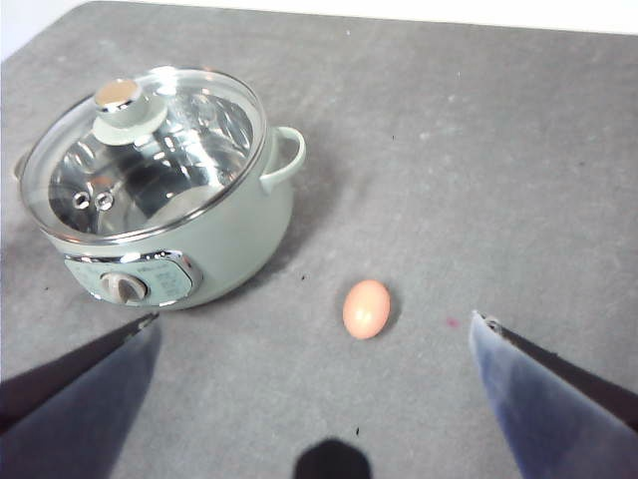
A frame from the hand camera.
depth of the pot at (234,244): 421 millimetres
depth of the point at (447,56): 674 millimetres
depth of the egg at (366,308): 410 millimetres
